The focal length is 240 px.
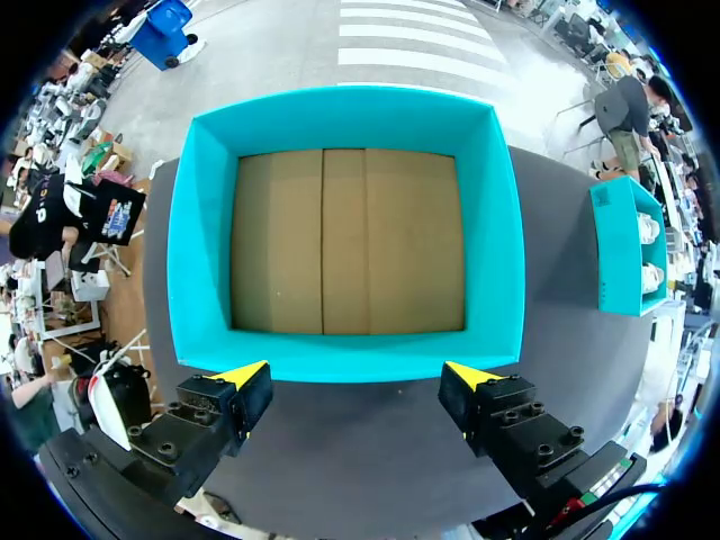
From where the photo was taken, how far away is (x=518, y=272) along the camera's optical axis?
205 mm

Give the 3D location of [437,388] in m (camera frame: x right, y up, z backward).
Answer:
(0.128, -0.183, -0.340)

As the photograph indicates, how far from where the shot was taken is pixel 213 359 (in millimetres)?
210

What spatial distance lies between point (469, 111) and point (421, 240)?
0.19 m

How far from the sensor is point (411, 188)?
0.33 m

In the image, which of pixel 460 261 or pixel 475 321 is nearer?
pixel 475 321

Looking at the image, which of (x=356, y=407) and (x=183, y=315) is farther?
(x=356, y=407)

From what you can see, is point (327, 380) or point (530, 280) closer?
point (327, 380)

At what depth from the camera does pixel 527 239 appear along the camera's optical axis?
0.34 m

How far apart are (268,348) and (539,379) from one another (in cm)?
49.7

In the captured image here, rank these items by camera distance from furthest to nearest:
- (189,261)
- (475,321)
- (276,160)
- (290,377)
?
(276,160) > (475,321) > (189,261) > (290,377)

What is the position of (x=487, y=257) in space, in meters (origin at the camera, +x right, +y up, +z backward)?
(0.164, 0.023, -0.268)

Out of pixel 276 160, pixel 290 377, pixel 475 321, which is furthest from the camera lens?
pixel 276 160

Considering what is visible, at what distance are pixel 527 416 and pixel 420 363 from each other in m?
0.17

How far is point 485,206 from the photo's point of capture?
26.2 centimetres

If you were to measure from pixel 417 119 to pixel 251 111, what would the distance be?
208 millimetres

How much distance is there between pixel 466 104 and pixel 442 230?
0.19 m

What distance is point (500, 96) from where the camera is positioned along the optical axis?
0.34 m

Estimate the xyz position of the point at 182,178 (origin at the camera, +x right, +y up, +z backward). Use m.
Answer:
(-0.203, 0.113, -0.204)

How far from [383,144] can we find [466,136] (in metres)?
0.12

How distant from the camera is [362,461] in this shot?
0.34 meters

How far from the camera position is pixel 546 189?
0.34m

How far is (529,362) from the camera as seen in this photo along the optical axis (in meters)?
0.34
